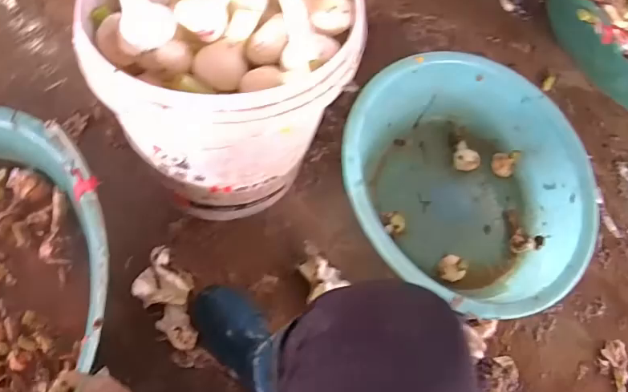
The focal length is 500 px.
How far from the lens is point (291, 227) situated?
0.76 metres

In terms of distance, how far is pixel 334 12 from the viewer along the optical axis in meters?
0.50

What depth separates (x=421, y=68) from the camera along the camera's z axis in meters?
0.78

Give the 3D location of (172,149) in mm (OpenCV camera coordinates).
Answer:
(-157, -55, 545)

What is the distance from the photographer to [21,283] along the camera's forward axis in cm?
58.3

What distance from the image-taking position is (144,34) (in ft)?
1.49

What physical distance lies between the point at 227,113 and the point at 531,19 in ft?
2.90

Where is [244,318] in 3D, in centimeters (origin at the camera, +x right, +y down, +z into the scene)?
(-9.3, 16.4, 64.5)

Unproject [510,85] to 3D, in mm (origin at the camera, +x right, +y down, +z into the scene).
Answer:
(330, -196, 770)

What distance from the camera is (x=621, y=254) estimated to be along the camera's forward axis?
826 mm

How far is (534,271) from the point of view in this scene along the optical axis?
0.71 m

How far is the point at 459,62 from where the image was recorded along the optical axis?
77.6cm

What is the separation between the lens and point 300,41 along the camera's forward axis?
490 millimetres
